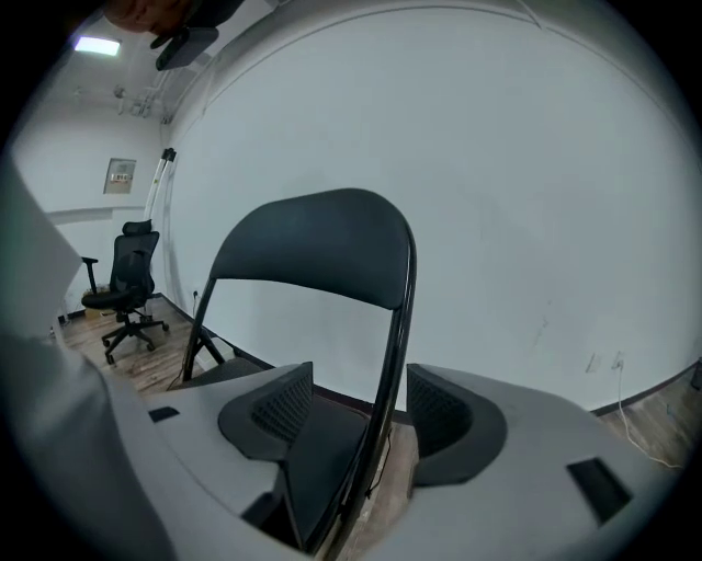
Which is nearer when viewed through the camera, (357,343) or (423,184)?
(423,184)

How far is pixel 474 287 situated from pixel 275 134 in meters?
0.912

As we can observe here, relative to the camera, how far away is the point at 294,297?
600mm

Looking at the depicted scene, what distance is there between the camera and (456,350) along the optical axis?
1.378ft

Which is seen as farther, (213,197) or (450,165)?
(213,197)

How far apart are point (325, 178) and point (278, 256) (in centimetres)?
41.2

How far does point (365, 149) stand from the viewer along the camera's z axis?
0.413m

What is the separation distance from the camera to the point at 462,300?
1.311ft

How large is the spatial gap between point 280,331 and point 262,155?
765 millimetres

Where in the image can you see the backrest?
[318, 247]

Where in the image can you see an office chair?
(121, 285)

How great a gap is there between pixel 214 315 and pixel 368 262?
1145mm

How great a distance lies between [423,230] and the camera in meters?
0.400

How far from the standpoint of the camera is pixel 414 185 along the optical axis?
388 mm

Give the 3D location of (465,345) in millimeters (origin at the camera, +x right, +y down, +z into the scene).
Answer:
(324, 189, 410)

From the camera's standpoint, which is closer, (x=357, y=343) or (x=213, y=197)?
(x=357, y=343)

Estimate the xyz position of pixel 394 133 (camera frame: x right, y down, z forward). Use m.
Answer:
(0.116, -0.423, 0.376)

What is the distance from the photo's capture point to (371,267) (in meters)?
0.147

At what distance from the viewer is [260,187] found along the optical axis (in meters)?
0.579
